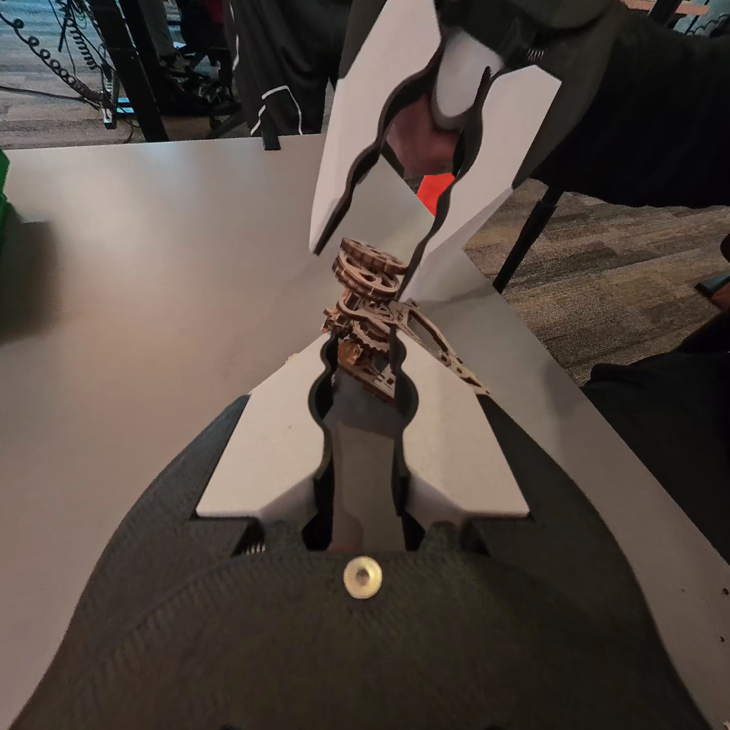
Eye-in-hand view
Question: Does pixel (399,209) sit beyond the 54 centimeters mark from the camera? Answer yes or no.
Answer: No

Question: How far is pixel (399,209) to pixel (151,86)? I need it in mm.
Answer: Roughly 2509 millimeters in a straight line.

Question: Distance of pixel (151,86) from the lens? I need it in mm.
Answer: It's 1841 millimeters away.

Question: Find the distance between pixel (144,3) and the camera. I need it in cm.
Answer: Roughly 172.9 centimeters.

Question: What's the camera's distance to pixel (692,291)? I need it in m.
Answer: Pixel (692,291) sits about 1.440 meters away.

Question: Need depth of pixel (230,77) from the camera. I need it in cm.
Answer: Depth: 153.5 centimeters.

